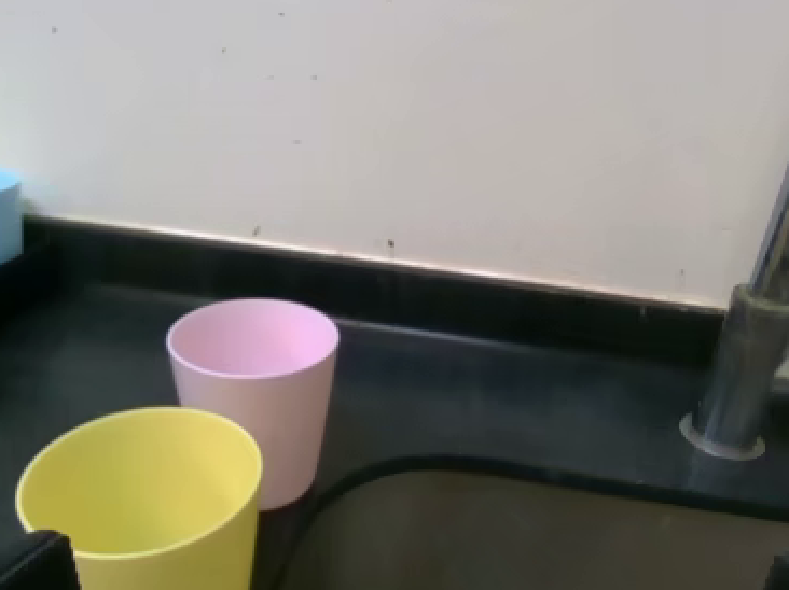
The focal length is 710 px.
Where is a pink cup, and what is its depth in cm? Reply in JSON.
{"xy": [253, 345], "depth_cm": 35.2}
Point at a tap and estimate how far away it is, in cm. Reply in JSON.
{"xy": [766, 364], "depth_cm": 37.7}
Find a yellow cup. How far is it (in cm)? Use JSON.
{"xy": [143, 483], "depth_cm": 26.6}
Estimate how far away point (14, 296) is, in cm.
47.4
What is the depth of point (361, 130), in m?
0.460
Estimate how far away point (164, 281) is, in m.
0.518
